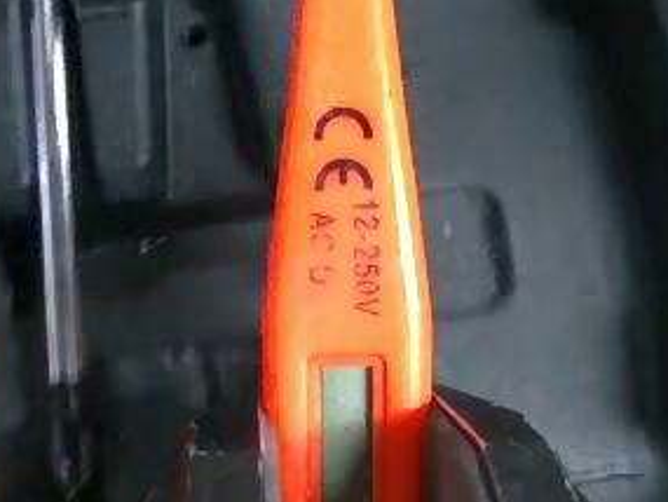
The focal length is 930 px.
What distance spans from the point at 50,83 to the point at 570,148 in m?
0.074

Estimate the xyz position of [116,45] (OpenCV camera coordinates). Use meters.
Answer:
(-0.030, -0.027, 0.128)

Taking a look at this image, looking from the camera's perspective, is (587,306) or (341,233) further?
(587,306)

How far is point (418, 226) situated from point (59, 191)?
0.055 meters

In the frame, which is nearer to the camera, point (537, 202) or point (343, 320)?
point (343, 320)

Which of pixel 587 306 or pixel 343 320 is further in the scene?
pixel 587 306

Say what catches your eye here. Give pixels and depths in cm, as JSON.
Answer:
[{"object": "small red screwdriver", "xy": [345, 397], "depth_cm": 8.8}]

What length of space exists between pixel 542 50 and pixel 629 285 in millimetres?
37

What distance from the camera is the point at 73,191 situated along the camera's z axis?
4.89 inches

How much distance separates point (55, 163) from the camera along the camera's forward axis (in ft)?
0.406

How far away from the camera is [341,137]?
9.0 cm

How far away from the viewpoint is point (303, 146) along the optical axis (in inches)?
3.53

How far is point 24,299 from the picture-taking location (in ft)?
0.395

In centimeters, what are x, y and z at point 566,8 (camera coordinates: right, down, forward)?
(3.4, -3.6, 14.6)

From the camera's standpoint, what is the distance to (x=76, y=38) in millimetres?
129

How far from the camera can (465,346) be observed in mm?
133

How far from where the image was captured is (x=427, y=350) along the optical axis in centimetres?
9.1

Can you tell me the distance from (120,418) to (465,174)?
6.0cm
